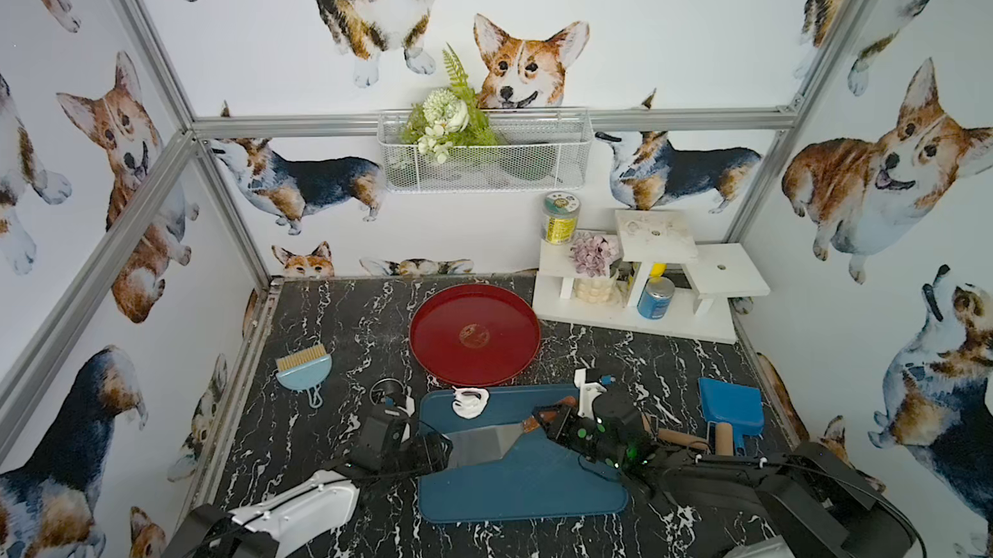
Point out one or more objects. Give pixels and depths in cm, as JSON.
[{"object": "white dough piece", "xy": [468, 402], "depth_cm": 98.8}, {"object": "wooden dough roller", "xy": [724, 430], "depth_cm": 93.6}, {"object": "metal scraper wooden handle", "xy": [468, 448], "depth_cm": 88.8}, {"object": "blue rectangular tray", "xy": [536, 478], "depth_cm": 89.5}, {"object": "round red tray", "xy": [474, 334], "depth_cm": 111.9}, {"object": "yellow green can", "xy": [560, 210], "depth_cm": 102.7}]
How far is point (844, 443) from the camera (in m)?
0.881
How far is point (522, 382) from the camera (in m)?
1.039
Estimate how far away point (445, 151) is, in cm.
81.7
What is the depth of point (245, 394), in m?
1.033
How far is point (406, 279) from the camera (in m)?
1.249
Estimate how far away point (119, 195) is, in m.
0.757
